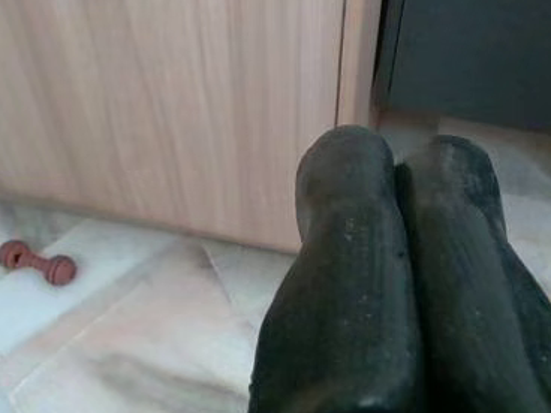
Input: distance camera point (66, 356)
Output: It's 78.5 centimetres away.
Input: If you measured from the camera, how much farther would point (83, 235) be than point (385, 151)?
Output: Close to 79.8 centimetres.
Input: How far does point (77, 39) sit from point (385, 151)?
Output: Best guess: 57.0 centimetres.
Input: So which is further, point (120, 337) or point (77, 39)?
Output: Point (120, 337), I'd say.
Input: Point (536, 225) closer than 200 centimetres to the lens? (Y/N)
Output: Y.
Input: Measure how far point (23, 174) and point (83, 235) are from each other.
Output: roughly 13.0 centimetres
